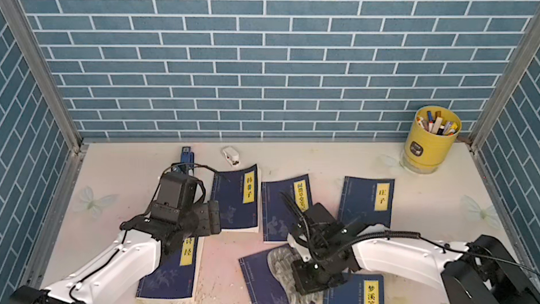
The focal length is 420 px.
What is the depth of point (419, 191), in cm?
113.1
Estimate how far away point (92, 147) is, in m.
1.226
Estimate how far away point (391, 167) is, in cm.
118.0
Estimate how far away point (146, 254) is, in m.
0.594
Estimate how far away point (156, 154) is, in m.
1.205
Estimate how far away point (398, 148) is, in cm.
124.0
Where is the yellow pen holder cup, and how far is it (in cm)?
(429, 144), 108.7 cm
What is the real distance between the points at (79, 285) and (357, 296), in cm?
61.8
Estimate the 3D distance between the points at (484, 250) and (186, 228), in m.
0.466
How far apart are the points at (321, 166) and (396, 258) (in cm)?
60.3
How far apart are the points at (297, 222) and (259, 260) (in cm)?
22.1
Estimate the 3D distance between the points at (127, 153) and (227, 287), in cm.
51.5
